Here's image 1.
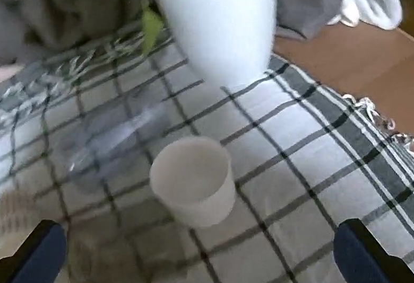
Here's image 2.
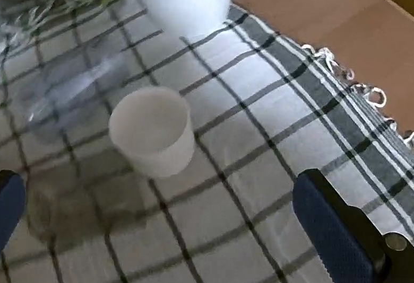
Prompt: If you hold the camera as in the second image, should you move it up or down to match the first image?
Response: Up

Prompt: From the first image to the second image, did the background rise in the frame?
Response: Yes

